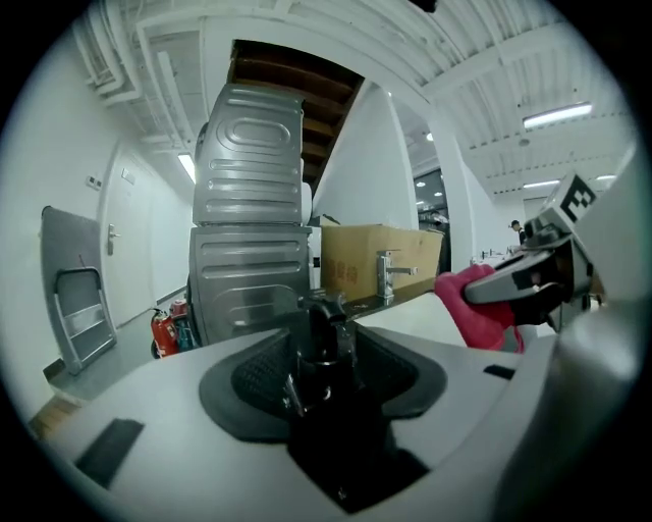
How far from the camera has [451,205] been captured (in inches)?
52.63

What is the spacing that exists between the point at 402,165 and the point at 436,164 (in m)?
3.230

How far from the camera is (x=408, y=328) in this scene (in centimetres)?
31.9

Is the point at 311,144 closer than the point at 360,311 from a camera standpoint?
No

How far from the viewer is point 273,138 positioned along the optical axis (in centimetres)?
61.6

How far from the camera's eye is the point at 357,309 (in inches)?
17.03

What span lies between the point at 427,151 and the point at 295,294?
378.5 centimetres

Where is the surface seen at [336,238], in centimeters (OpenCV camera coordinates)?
(7.0, -9.7, 80.9)

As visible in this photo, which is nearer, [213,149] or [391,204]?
[213,149]

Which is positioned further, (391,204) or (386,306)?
(391,204)

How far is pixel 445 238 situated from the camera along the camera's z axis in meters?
1.461

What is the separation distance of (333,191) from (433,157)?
2.768 m

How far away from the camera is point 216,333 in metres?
0.522

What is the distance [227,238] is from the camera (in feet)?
1.807

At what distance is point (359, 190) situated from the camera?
149.2cm

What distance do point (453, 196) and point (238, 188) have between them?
1.946 metres

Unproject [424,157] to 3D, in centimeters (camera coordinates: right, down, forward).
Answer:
(226.0, -221.9, 272.2)
